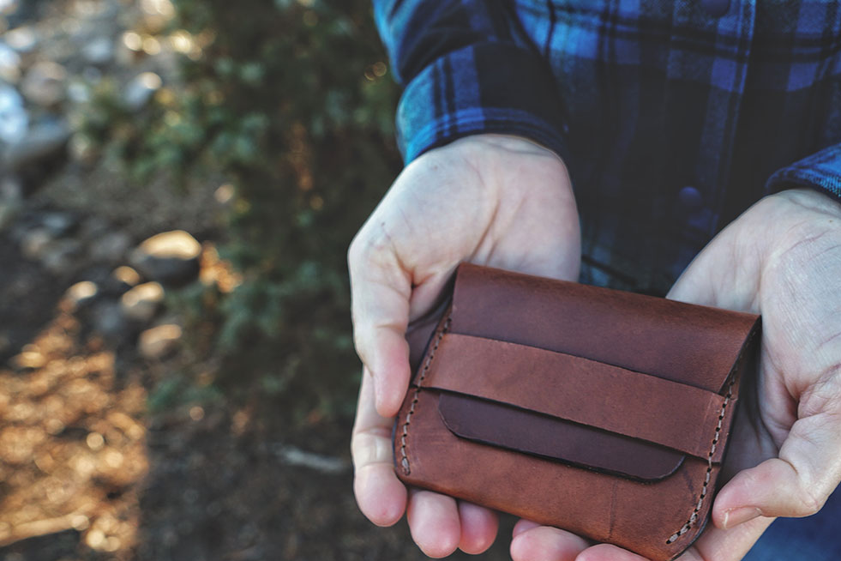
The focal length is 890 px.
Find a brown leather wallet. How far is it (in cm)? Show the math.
Position in the image: (577, 407)
Endpoints: (411, 384), (729, 425)
Size in pixels = √((729 − 411)² + (425 − 384)²) = 321 px
Actual size ≈ 10.6 cm
Depth = focal length × actual size / size in pixels = 890 × 10.6 / 321 = 29.4 cm
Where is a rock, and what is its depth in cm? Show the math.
Position in the image: (168, 257)
Endpoints: (129, 259), (201, 253)
Size in pixels = √((201 − 129)² + (259 − 253)²) = 72 px
Actual size ≈ 5.5 cm
Depth = focal length × actual size / size in pixels = 890 × 5.5 / 72 = 68.0 cm
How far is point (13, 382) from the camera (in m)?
0.620
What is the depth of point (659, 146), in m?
0.311
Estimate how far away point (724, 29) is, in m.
0.276
